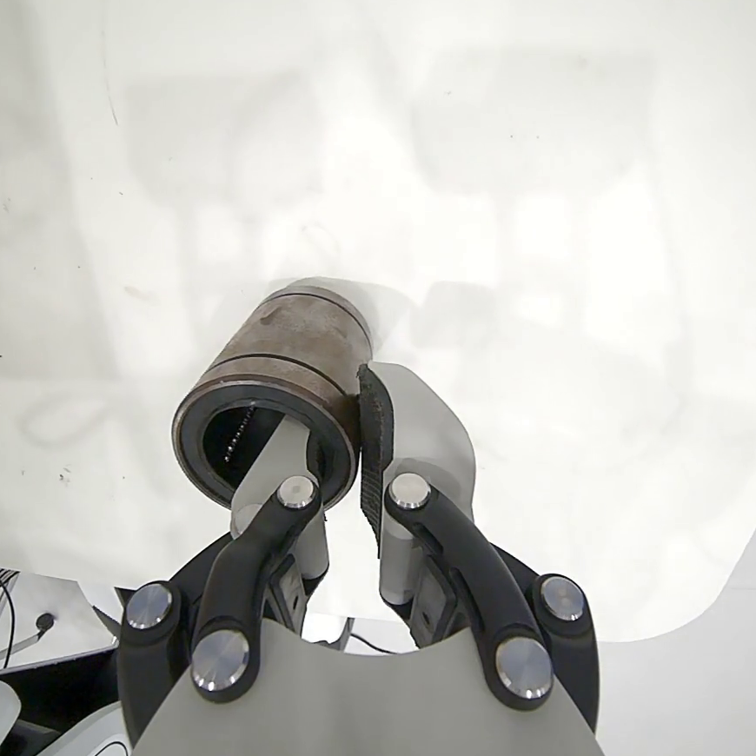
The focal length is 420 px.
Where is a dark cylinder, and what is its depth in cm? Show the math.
Pixel: (296, 354)
Edges: (196, 384), (357, 405)
Apparent span = sqrt((357 - 196)^2 + (405 - 384)^2) = 162 px
Physical span: about 4.2 cm
Depth = focal length * physical span / apparent span = 420 * 4.2 / 162 = 10.9 cm
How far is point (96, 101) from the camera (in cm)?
14.9
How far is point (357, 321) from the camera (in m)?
0.17
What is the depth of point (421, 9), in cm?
12.5
